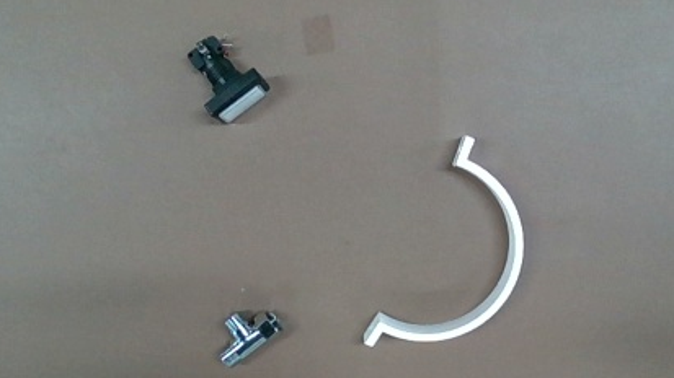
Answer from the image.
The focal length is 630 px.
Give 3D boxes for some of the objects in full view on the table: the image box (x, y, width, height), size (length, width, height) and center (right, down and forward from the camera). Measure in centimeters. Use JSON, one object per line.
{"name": "metal tee fitting", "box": [220, 311, 62, 56], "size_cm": [6.2, 3.6, 1.7], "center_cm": [-8.1, 12.5, 54.6]}

